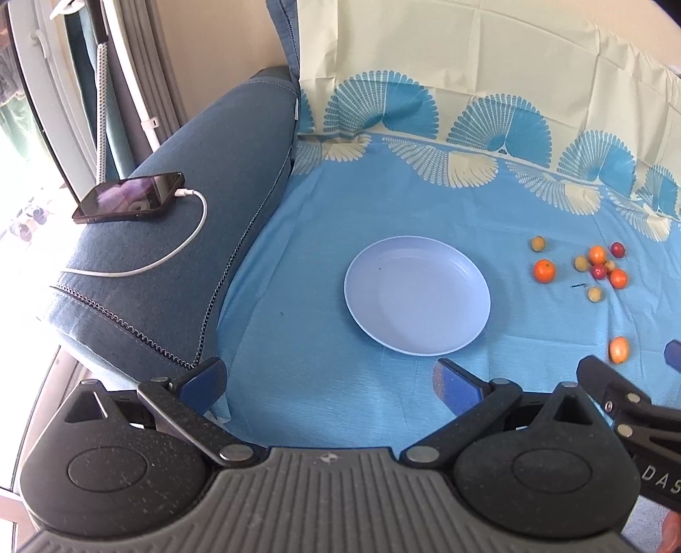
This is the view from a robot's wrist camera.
What depth would a depth sensor at the camera report for the black phone at pixel (130,198), in cm? 31.1
How far away does the blue sofa armrest at pixel (188,291) sit from the point where this was shot, in cm? 32.3
Tell me: the spot at pixel (243,96) or the empty pale blue plate at pixel (417,294), which is nearer the camera? empty pale blue plate at pixel (417,294)
Camera distance of the spot at pixel (237,332), in cm? 39.6
